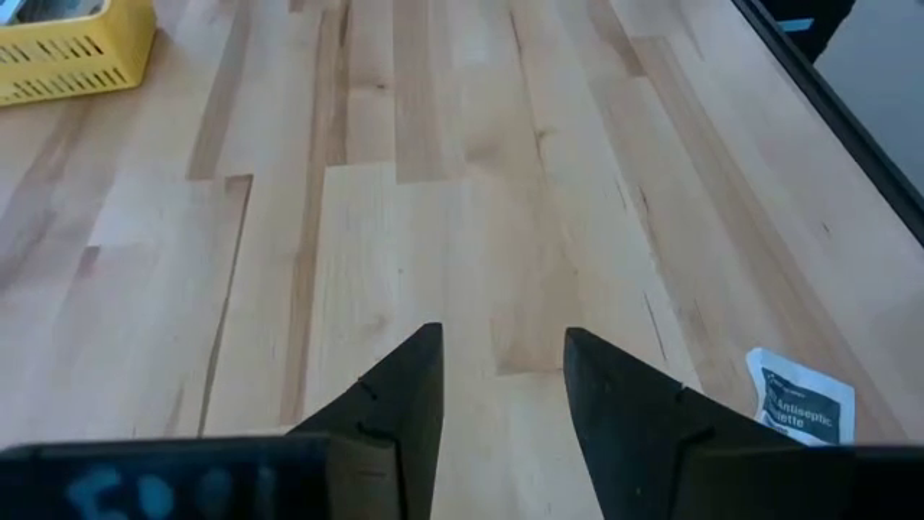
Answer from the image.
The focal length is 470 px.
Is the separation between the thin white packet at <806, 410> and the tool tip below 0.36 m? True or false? True
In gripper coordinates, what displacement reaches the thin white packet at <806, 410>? Right by 0.134 m, down by 0.070 m and forward by 0.067 m
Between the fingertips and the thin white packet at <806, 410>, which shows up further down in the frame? The thin white packet at <806, 410>
